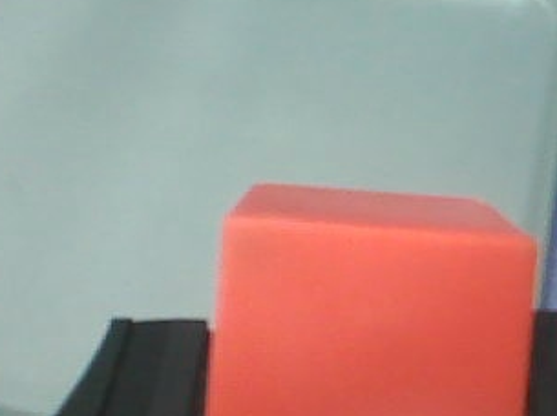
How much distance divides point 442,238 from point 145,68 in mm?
311

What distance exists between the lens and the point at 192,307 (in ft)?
1.06

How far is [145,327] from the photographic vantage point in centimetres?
11.0

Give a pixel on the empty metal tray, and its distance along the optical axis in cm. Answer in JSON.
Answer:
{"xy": [46, 90], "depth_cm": 39.0}

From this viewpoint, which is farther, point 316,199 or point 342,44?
point 342,44

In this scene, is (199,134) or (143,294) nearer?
(143,294)

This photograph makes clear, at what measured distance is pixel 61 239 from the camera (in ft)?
1.14

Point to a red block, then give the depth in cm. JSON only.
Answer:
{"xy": [373, 364], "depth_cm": 9.5}

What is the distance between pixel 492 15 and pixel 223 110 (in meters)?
0.12

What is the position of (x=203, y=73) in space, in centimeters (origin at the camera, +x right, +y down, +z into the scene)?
(-3.2, -5.6, 38.2)

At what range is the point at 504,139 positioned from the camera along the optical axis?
33.8cm

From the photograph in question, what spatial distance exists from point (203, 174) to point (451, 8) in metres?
0.13

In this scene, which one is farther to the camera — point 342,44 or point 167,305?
point 342,44

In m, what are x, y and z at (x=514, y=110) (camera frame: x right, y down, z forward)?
(0.091, -0.038, 0.345)

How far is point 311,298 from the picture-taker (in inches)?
3.73

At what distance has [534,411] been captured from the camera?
0.314 ft

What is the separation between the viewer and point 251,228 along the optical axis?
94mm

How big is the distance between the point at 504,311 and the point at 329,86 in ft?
0.92

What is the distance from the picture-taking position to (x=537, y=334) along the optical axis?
10.6cm
